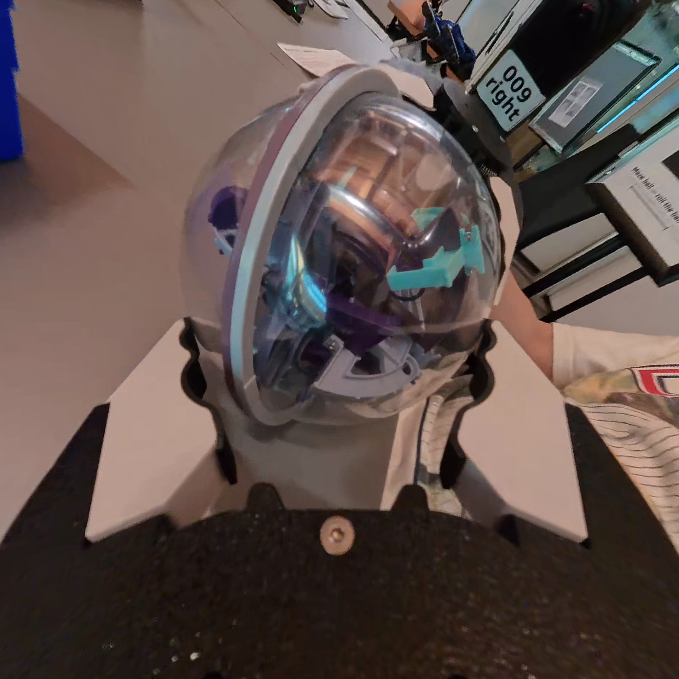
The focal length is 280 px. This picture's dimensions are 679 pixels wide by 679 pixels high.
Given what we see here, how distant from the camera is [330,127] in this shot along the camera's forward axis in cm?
9.0

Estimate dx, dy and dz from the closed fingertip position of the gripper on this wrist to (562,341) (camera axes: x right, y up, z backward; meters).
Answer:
(0.288, -0.017, -0.215)

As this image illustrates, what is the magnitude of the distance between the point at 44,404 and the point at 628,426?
0.431m

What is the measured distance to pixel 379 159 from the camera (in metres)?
0.094

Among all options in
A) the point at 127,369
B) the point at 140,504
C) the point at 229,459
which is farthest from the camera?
the point at 127,369

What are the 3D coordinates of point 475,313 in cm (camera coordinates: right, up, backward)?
(5.3, 1.0, -11.2)

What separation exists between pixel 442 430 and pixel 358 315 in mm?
210

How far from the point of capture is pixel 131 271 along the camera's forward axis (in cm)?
17.8

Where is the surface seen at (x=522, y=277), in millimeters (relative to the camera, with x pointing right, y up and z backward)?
(2184, 745, -3400)

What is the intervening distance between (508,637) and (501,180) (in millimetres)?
227

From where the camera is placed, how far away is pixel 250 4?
51.3 cm

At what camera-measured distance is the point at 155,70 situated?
0.281 m

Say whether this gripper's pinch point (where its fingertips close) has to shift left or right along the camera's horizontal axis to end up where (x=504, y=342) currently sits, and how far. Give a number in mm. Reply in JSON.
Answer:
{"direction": "right", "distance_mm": 63}

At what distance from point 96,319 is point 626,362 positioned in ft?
1.640

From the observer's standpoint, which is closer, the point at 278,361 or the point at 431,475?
the point at 278,361

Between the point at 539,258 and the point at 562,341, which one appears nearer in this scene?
the point at 562,341

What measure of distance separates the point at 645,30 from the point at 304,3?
637.1cm

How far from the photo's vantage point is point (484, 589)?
1.73 inches

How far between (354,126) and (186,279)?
79mm

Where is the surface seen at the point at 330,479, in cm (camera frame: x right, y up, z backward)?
(-0.6, -9.1, -18.6)

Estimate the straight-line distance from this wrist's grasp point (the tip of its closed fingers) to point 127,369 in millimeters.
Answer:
118

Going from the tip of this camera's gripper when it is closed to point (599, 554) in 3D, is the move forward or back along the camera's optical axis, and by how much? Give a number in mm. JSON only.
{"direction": "back", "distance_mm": 101}

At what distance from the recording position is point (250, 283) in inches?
3.44

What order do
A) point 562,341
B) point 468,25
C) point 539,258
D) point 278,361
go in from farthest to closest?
point 468,25, point 539,258, point 562,341, point 278,361

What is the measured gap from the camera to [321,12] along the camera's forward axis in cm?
78.7

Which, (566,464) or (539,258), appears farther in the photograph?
(539,258)

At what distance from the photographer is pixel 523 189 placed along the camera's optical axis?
1.062 metres
